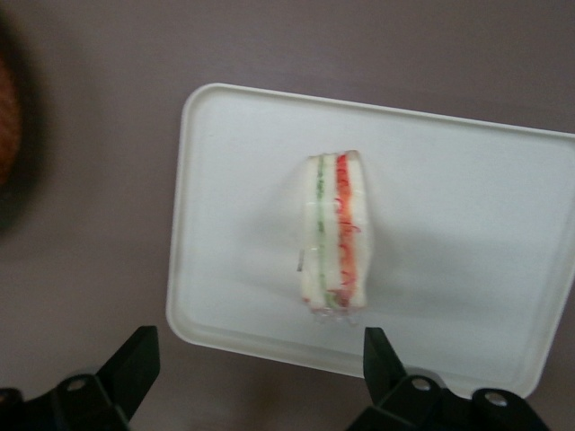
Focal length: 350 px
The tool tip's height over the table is 18.9 cm.
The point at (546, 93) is 0.0 cm above the table.
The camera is 33.7 cm above the table.
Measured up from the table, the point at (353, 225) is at 7.5 cm.
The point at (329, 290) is 9.6 cm above the table.
